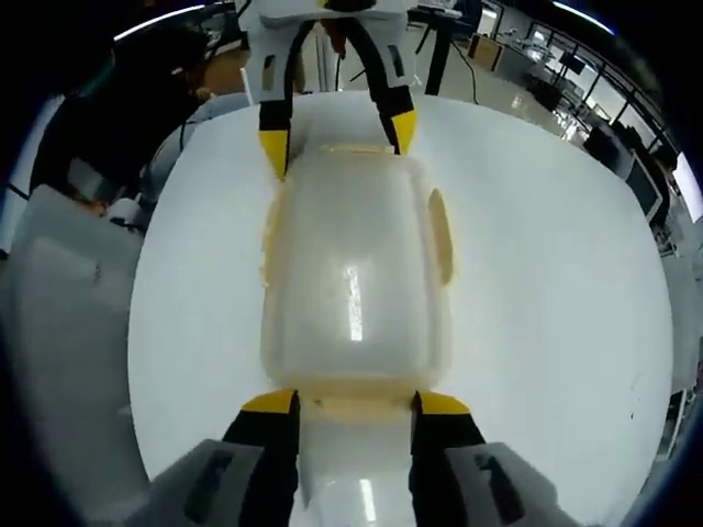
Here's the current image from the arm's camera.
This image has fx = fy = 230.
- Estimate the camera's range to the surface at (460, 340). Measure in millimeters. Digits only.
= 133
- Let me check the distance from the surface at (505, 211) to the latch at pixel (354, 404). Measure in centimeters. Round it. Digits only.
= 20
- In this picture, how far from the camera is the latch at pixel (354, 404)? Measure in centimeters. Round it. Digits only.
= 11
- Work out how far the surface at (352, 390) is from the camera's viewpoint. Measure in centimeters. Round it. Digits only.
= 11
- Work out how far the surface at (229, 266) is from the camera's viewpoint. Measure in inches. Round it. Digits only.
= 6
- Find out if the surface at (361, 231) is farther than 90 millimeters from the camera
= yes
